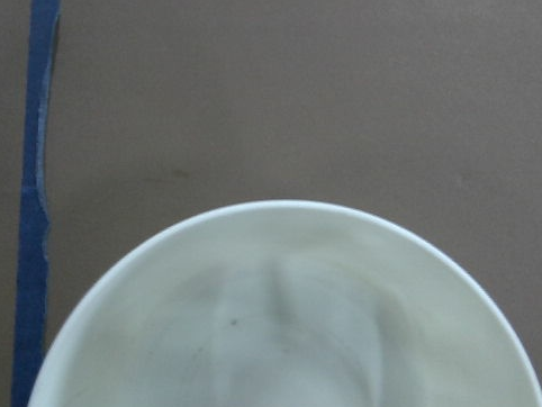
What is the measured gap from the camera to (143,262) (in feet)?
0.48

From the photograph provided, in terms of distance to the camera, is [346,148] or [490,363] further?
[346,148]

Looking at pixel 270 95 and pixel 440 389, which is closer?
pixel 440 389

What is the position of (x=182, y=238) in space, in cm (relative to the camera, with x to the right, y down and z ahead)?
(-2.5, 1.0, 14.9)

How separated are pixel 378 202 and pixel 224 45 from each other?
7.5 centimetres

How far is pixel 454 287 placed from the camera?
153 millimetres

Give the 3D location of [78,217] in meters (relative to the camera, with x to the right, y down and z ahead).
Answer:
(-0.063, 0.005, 0.169)

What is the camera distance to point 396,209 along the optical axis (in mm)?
177

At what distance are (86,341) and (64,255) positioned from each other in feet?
0.12

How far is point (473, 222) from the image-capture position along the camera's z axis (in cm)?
17.9

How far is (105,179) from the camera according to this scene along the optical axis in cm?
17.1

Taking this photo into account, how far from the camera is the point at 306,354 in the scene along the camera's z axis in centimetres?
16.6

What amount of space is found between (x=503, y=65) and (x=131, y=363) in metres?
0.16

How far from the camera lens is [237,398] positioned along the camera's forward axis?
16.3 centimetres

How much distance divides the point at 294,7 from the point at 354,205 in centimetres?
7.3

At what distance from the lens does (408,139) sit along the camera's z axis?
0.18m

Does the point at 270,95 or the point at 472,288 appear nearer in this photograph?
the point at 472,288

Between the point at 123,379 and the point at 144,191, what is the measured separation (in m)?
0.06

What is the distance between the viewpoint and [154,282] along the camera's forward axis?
152 millimetres

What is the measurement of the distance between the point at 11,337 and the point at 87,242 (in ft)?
0.12

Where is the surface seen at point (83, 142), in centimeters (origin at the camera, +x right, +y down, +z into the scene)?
(-6.3, -2.0, 17.2)
